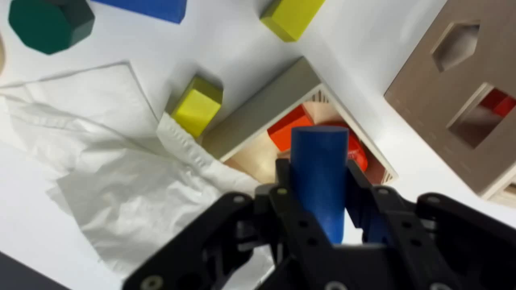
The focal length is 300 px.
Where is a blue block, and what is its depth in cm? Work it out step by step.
Location: (319, 189)
Endpoints: (293, 183), (344, 185)
Span in pixels = sqrt((344 - 293)^2 + (185 - 183)^2) = 51 px
True span: about 2.5 cm
Depth = focal length * true span / span in pixels = 300 * 2.5 / 51 = 14.7 cm
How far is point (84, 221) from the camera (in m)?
0.251
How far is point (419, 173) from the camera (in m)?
0.385
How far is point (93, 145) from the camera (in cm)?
30.1
